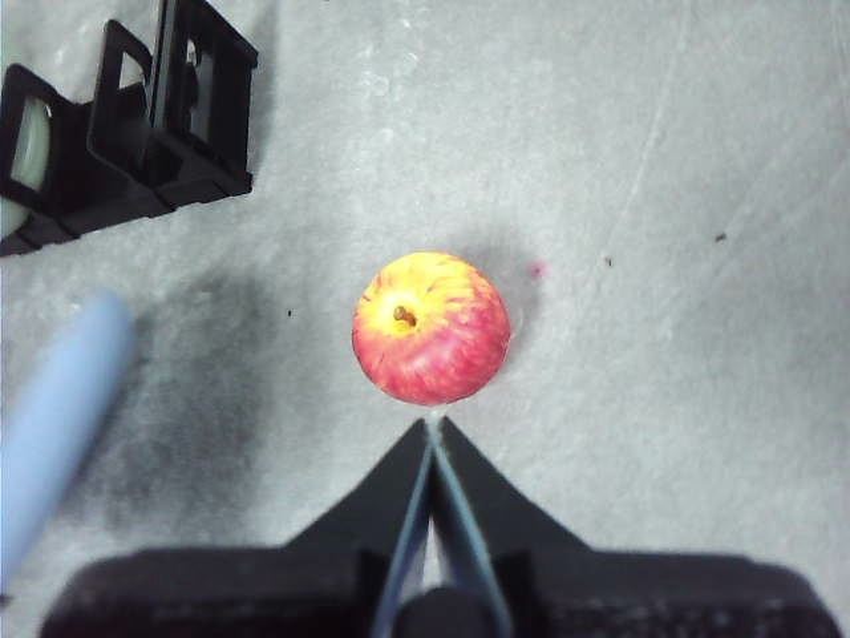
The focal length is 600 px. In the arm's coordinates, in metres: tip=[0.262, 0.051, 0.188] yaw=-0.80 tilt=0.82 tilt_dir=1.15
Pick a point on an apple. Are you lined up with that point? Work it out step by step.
Apple: at (432, 324)
Where the gripper would land if lowered straight down: (568, 499)
Error right in the image ≈ -0.044 m
Error up in the image ≈ 0.071 m
Image right, in the arm's axes = (cos(yaw), sin(yaw)) = (cos(-0.80), sin(-0.80)) = (0.697, -0.717)
Image up, in the arm's axes = (-sin(yaw), cos(yaw)) = (0.717, 0.697)
Move = error right × image right + error up × image up = -0.044 × (0.697, -0.717) + 0.071 × (0.717, 0.697) = (0.020, 0.081) m
Goal = tip + move = (0.262, 0.051) + (0.020, 0.081) = (0.282, 0.132) m
Length of the move = √(0.020² + 0.081²) = 0.083 m
Lined up (within 0.02 m)? 0.083 ≥ 0.02, so no
